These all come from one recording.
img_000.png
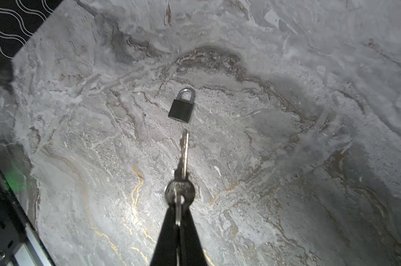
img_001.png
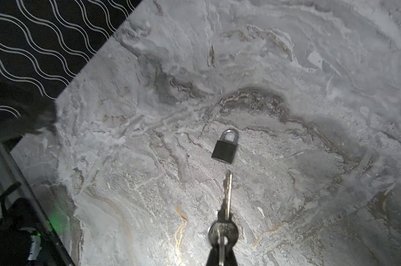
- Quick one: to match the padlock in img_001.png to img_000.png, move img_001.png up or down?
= up
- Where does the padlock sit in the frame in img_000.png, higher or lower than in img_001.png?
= higher
